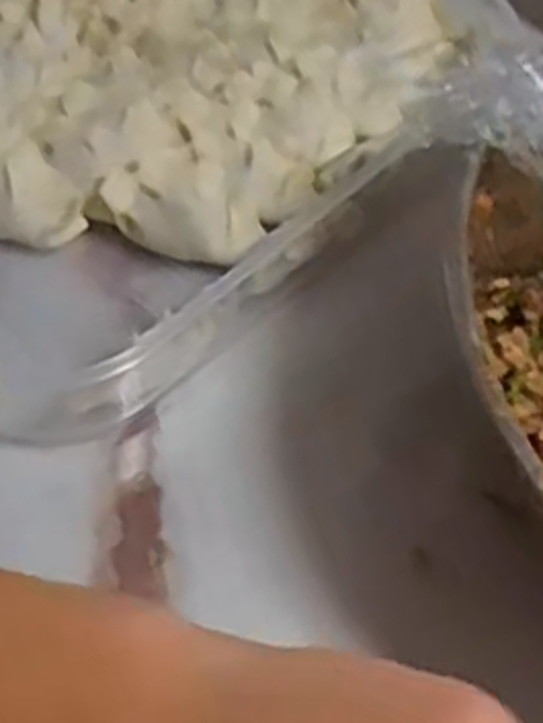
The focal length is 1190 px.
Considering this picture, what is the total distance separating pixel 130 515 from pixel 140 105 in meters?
0.191

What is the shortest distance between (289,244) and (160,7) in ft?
0.534

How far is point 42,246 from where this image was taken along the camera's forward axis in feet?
1.546

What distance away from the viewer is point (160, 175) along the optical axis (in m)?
0.479

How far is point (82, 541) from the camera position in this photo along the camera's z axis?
40.0 cm

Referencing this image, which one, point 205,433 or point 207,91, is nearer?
point 205,433

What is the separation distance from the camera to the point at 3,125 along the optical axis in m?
0.492

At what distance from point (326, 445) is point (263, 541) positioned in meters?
0.051

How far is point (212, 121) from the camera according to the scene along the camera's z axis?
0.499 m

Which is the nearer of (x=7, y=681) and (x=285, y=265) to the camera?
(x=7, y=681)

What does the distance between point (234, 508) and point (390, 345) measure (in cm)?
10.6

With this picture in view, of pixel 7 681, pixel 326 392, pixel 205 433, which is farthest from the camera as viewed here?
pixel 326 392

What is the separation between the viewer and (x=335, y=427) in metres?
0.501

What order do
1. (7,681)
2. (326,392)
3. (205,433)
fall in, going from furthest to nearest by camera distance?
(326,392), (205,433), (7,681)

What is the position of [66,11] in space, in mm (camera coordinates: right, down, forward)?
(-93, -157, 546)

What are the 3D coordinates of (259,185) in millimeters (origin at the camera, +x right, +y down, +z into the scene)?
(-5, -69, 477)

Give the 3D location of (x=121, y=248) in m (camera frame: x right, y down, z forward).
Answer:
(-0.061, -0.045, 0.484)

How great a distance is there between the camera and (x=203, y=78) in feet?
1.693

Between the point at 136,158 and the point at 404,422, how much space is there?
0.159m

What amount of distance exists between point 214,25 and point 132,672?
35.0cm

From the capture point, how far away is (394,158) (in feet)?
1.582

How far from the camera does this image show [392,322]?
517 millimetres

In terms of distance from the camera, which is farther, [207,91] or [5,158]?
[207,91]
